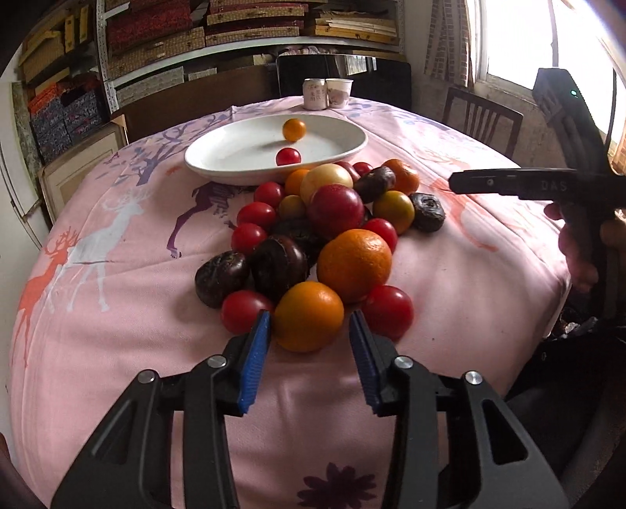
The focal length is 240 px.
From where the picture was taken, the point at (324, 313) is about 112 mm away.
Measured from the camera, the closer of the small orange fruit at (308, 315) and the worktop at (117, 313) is the small orange fruit.
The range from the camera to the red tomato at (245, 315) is 124 mm.
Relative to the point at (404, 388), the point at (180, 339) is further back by 71 mm.
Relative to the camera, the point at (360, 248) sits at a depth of 129 mm.
